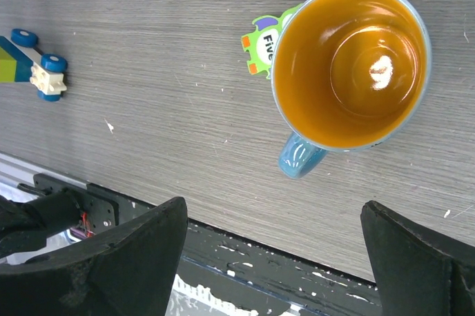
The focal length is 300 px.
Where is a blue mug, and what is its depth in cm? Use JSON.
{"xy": [351, 68], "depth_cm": 25.4}
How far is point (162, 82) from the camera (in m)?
0.35
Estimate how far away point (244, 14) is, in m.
0.29
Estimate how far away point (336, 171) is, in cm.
29.6
